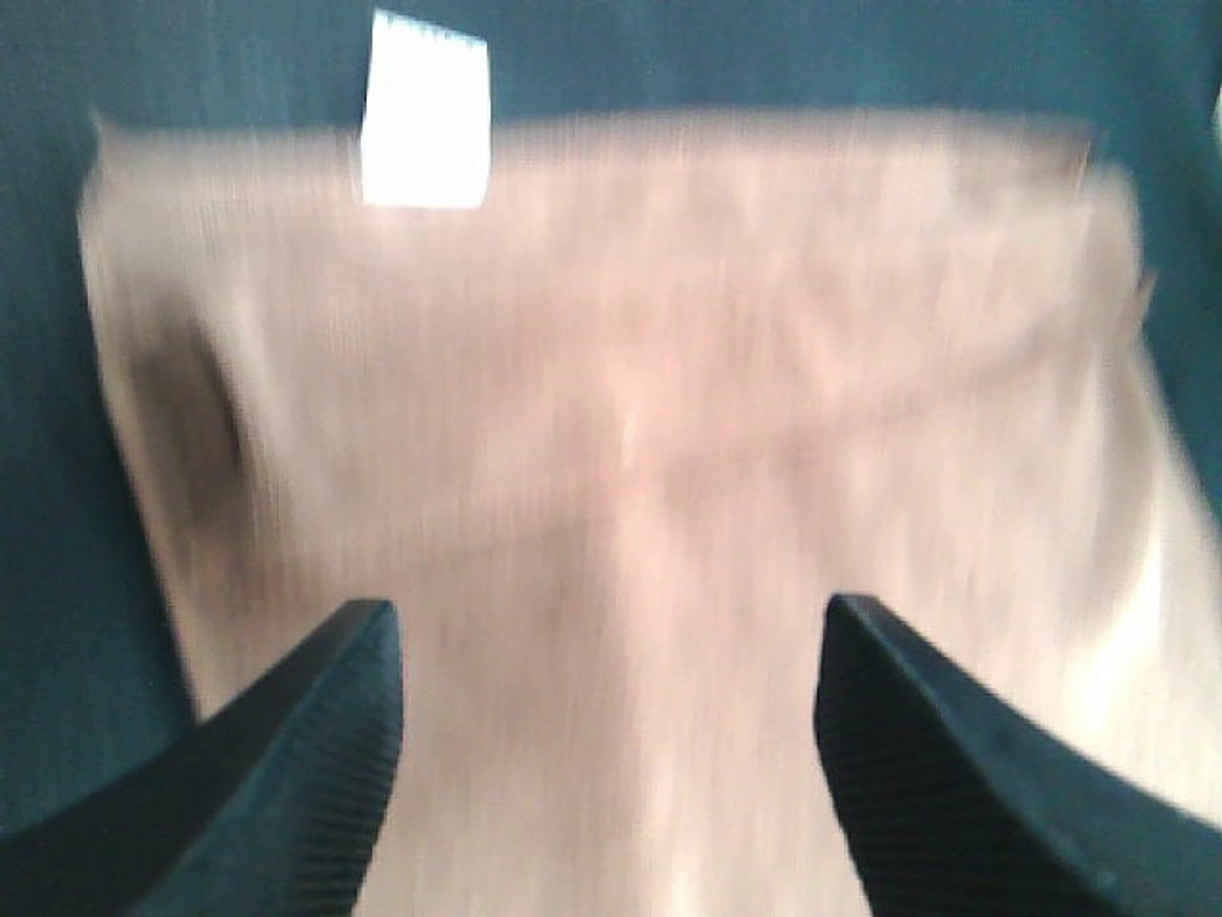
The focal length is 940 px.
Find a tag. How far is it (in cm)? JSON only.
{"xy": [426, 144], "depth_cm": 20.9}
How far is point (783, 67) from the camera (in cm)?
28.1
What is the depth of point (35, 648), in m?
0.147
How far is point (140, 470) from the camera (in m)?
0.161
